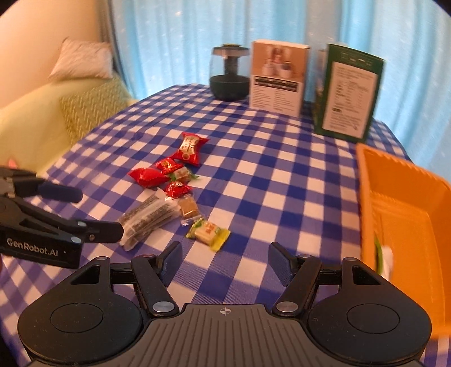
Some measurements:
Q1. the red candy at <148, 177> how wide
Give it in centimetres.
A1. 2.8

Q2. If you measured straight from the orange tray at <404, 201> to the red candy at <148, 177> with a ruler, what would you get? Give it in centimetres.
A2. 41.4

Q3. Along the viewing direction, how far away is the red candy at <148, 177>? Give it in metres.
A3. 0.282

